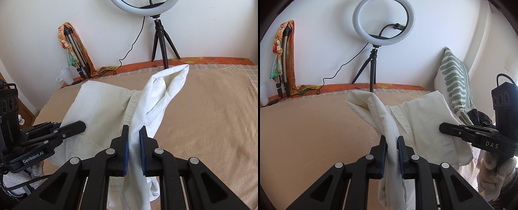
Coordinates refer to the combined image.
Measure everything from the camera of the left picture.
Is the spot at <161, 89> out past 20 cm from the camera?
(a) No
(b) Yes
(a) No
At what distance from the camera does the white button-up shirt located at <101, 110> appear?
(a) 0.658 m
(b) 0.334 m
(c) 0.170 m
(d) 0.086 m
(c) 0.170 m
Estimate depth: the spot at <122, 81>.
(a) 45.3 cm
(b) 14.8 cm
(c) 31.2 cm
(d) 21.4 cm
(a) 45.3 cm
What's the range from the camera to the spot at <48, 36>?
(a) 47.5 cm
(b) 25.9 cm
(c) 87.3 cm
(a) 47.5 cm
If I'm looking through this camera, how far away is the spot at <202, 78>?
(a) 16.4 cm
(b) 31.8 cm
(b) 31.8 cm
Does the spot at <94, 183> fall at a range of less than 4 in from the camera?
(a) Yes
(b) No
(a) Yes
